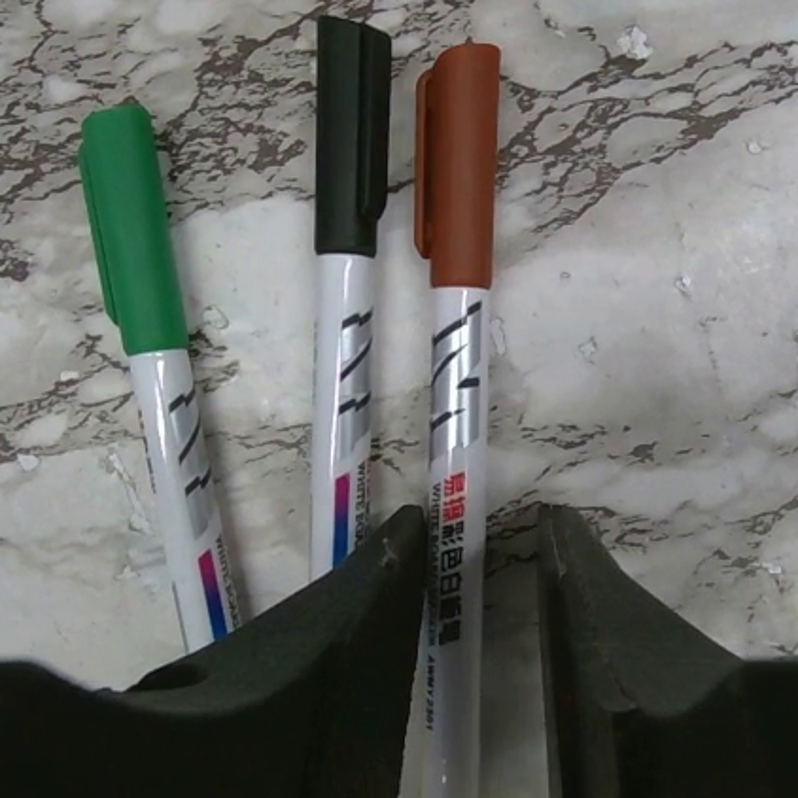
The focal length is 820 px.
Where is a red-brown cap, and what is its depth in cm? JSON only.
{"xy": [456, 93], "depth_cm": 13.8}
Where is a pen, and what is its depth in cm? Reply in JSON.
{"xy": [121, 182], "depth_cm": 13.9}
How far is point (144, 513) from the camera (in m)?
0.151
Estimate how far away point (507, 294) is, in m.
0.151
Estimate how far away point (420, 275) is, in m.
0.151
